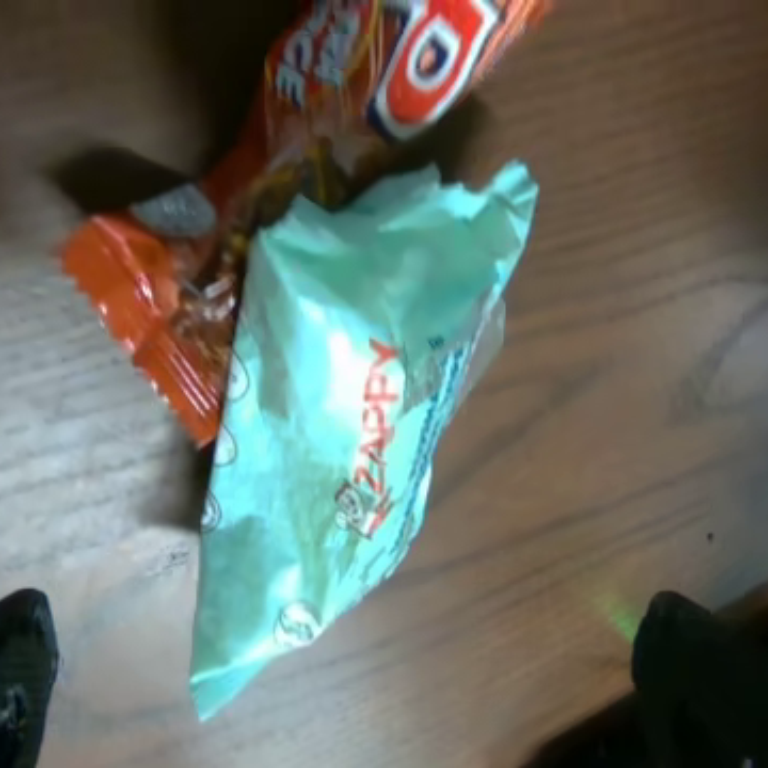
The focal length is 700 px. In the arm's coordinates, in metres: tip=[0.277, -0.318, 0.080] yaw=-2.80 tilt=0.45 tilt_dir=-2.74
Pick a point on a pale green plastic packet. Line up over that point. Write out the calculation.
Pale green plastic packet: at (374, 280)
Where the gripper would land: (234, 473)
Offset right in the image ≈ 0.026 m
Offset up in the image ≈ 0.036 m
Image right, in the arm's axes = (cos(yaw), sin(yaw)) = (cos(-2.80), sin(-2.80)) = (-0.942, -0.335)
Image up, in the arm's axes = (-sin(yaw), cos(yaw)) = (0.335, -0.942)
Move = offset right · image right + offset up · image up = 0.026 · (-0.942, -0.335) + 0.036 · (0.335, -0.942) = (-0.012, -0.043) m
New position = tip + move = (0.277, -0.318) + (-0.012, -0.043) = (0.265, -0.361) m
Distance to move = √((-0.012)² + (-0.043)²) = 0.045 m
Lined up before the move (within 0.02 m)? 0.045 ≥ 0.02, so no
